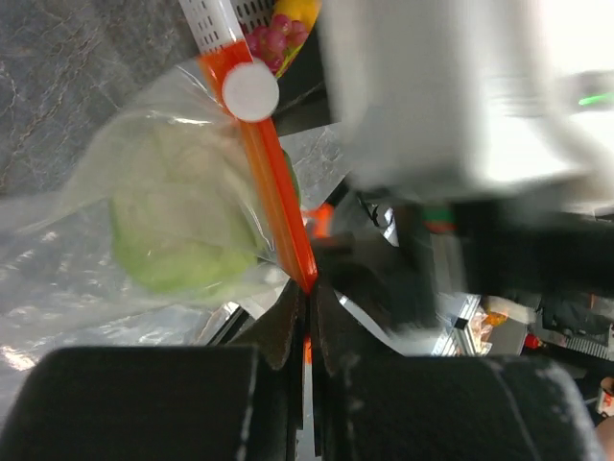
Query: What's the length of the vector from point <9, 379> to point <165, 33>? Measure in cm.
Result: 29.9
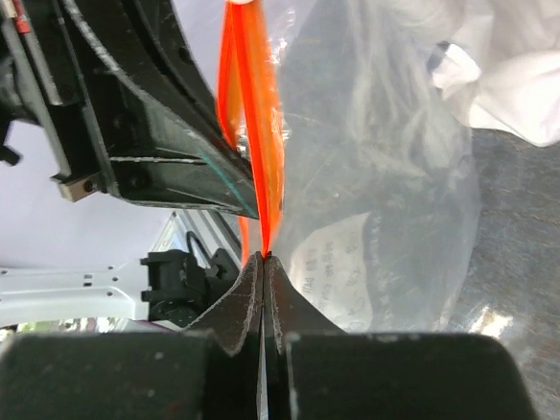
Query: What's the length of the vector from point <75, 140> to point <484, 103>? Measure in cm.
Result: 34.8
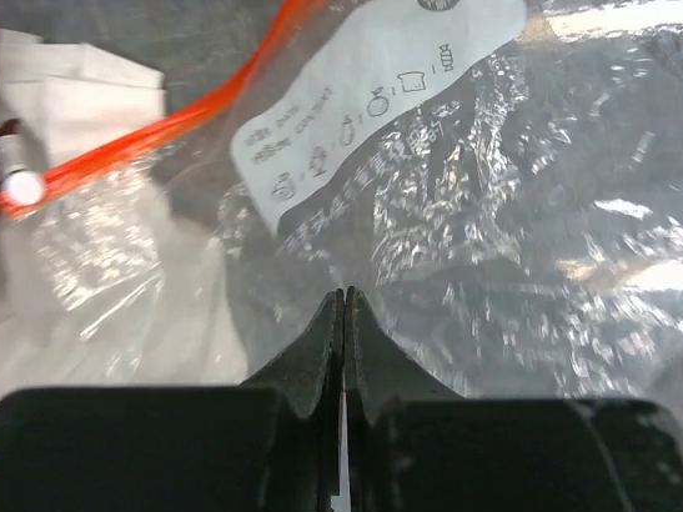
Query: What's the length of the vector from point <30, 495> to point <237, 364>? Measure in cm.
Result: 26.6
